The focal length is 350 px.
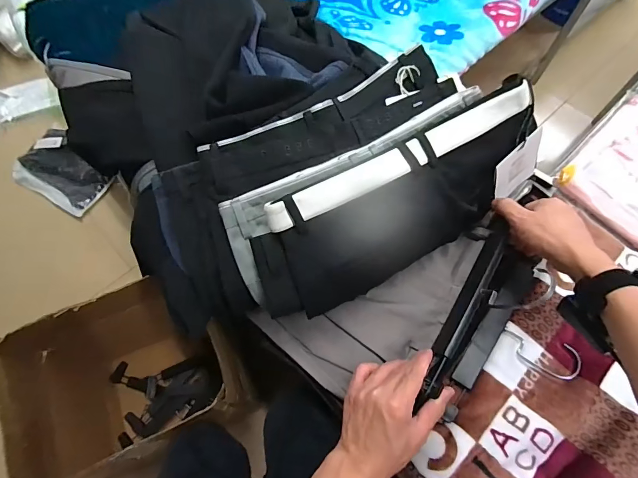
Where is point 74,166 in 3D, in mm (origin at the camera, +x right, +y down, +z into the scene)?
(-965, -284, 1412)

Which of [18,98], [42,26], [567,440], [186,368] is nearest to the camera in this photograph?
[567,440]

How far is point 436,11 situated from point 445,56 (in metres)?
0.19

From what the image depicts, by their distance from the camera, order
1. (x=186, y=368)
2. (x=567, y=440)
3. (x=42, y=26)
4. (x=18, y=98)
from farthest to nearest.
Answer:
(x=18, y=98)
(x=186, y=368)
(x=42, y=26)
(x=567, y=440)

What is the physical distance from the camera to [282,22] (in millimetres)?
788

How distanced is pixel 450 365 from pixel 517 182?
290 mm

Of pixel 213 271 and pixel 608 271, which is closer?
pixel 608 271

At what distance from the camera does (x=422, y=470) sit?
42.9 cm

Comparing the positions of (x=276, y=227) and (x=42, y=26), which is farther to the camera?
(x=42, y=26)

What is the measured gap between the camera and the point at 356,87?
493 millimetres

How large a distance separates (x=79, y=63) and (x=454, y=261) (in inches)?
35.60

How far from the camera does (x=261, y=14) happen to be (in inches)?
30.02

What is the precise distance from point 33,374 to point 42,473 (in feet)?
0.65

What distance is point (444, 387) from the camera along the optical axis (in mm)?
401

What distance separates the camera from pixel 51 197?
1.32m

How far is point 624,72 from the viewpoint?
1.54m

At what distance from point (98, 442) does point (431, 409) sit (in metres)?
0.93

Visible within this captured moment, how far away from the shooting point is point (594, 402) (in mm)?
428

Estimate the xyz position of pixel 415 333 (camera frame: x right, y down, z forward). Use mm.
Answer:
(136, 133, 481)

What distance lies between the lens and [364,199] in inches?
16.86

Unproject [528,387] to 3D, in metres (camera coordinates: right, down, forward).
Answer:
(0.275, 0.195, 0.444)

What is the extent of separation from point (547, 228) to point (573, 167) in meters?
0.41

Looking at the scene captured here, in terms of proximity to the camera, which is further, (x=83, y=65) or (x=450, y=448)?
(x=83, y=65)
